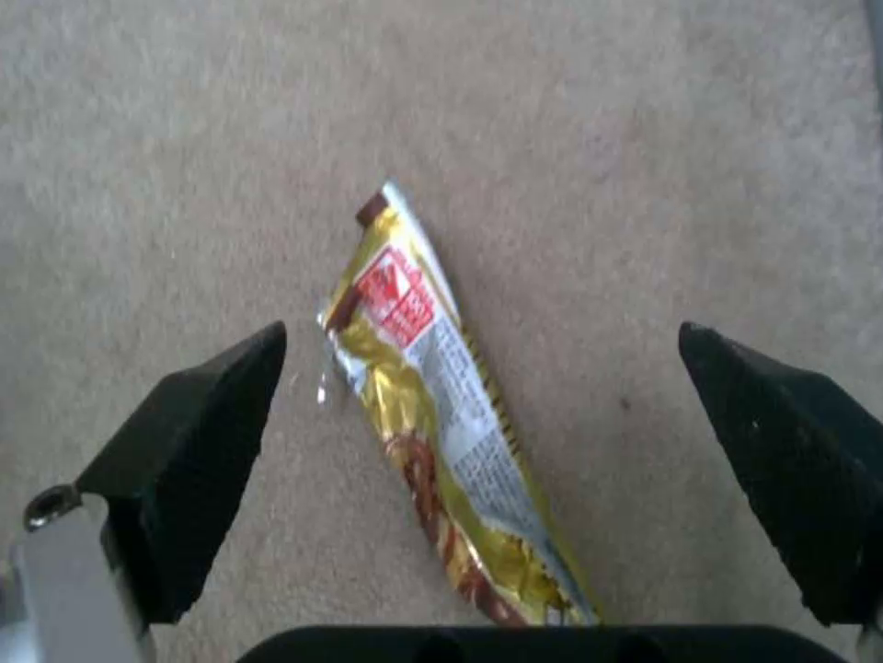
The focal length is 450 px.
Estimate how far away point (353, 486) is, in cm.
20.1
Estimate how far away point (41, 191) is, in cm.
21.8
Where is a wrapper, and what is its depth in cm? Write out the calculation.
Pixel: (441, 406)
Endpoints: (386, 450), (498, 399)
Apparent span = sqrt((498 - 386)^2 + (450 - 399)^2) = 123 px
Actual span ≈ 4.8 cm
Distance from the camera = focal length * actual span / apparent span = 450 * 4.8 / 123 = 17.6 cm
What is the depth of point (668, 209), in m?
0.23
